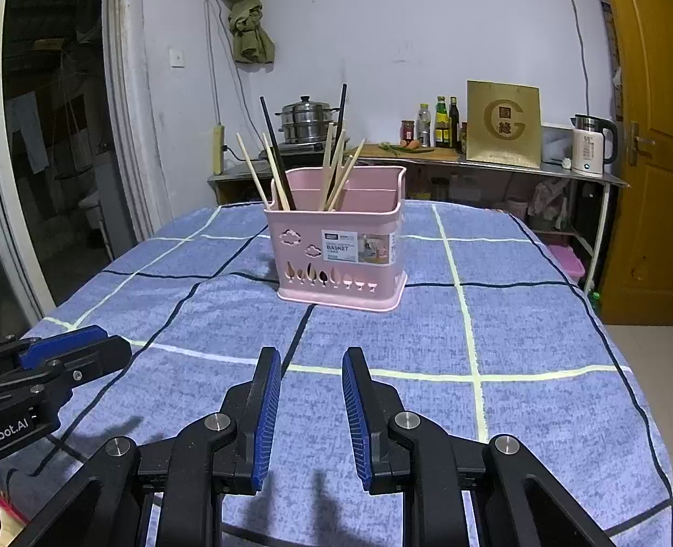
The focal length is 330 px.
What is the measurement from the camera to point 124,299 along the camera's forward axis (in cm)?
40.7

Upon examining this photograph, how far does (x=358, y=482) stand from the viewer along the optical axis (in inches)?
7.21

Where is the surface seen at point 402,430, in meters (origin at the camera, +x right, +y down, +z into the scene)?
(0.017, 0.039, 0.076)

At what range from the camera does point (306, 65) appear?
151.9cm

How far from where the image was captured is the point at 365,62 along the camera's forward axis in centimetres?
143.5

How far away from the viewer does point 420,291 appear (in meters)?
0.382

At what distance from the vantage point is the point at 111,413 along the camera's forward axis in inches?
8.97

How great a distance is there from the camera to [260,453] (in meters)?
0.071

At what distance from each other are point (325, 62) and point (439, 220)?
4.487ft

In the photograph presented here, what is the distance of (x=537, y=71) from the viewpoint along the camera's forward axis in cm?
117.8

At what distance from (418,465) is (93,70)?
329.4 centimetres

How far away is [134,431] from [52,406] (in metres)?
0.160

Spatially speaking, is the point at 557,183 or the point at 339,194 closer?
the point at 339,194

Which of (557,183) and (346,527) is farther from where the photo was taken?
(557,183)

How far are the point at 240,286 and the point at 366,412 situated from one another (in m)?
0.363

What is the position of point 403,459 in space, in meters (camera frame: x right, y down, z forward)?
(0.017, 0.044, 0.069)

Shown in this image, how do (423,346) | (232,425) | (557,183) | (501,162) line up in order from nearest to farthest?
(232,425) < (423,346) < (501,162) < (557,183)

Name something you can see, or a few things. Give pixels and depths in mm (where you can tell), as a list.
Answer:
- white kettle [588, 146]
- gold box [502, 124]: 1017 mm
- steel counter [473, 164]: 1094 mm
- yellow door [656, 129]
